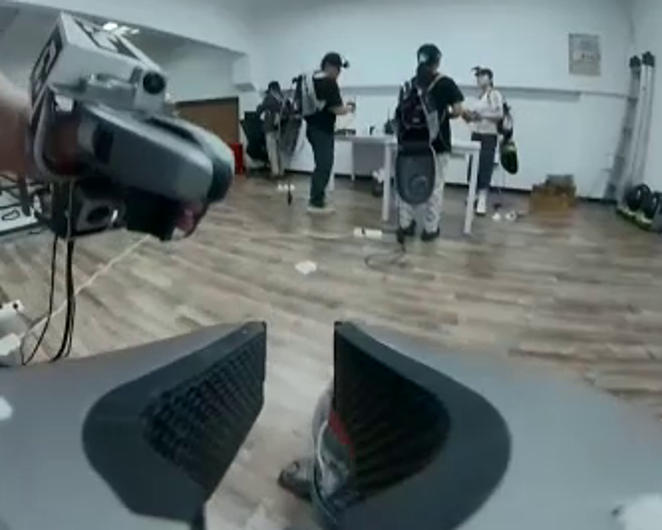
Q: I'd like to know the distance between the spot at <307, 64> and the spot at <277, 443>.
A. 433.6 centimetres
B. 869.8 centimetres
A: A
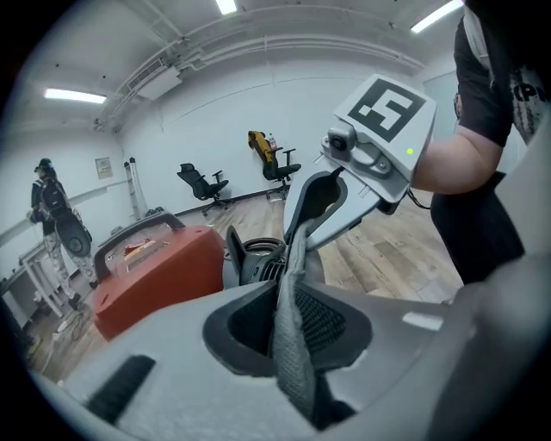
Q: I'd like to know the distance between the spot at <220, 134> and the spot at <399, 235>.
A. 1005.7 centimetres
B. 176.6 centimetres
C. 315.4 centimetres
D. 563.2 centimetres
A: C
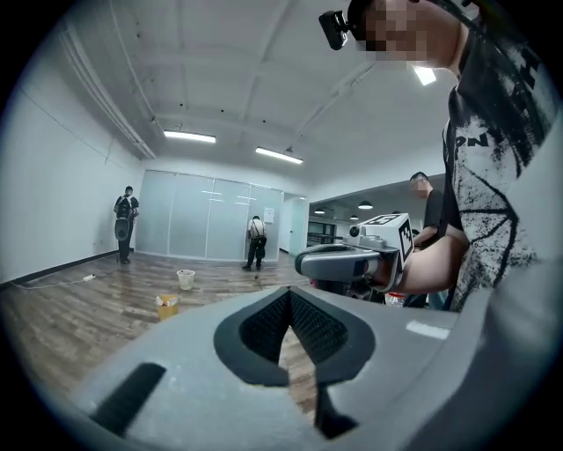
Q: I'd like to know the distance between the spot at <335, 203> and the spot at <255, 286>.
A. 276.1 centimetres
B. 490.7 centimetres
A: B
